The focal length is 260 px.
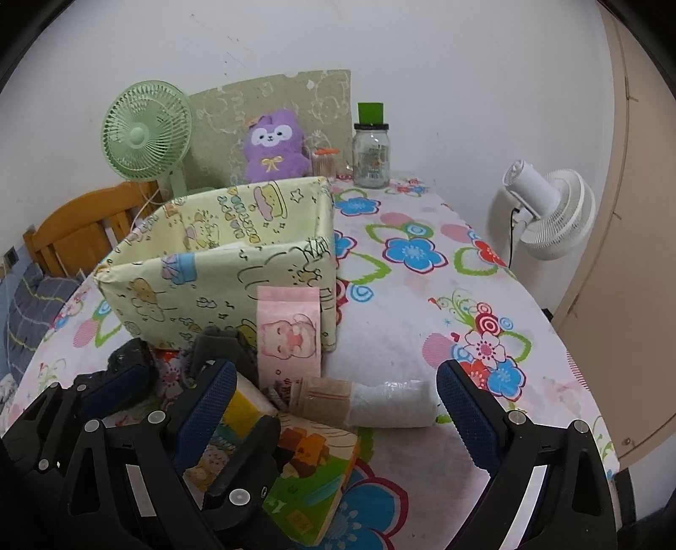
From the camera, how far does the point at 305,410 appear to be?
0.141 metres

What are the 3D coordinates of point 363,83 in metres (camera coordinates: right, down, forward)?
(0.068, -0.503, 0.484)

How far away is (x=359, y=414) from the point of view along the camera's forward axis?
0.471ft

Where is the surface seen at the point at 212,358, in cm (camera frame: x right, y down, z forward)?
(-8.2, 4.5, 15.6)

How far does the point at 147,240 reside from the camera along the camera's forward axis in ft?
0.713

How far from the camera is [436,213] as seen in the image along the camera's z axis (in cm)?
41.3

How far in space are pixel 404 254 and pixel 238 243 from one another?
0.202 metres

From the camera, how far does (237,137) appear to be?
21.64 inches

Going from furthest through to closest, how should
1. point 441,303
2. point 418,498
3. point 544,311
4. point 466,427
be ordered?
1. point 544,311
2. point 441,303
3. point 418,498
4. point 466,427

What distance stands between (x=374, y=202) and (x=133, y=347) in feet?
1.429

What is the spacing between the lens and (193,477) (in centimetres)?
10.2

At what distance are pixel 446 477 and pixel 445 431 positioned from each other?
3.4cm

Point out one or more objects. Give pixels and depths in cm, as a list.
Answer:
- green pack [313,474]: 11.2 cm
- pink cat-print pack [290,334]: 15.7 cm
- white fan [545,211]: 49.8 cm
- beige-and-white roll [372,402]: 14.5 cm
- yellow cartoon-print fabric box [203,287]: 15.8 cm

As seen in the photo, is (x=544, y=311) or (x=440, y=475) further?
(x=544, y=311)

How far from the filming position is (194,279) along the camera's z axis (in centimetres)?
15.3

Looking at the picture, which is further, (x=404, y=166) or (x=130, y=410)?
(x=404, y=166)

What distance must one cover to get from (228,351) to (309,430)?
0.073m

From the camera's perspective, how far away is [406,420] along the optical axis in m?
0.145
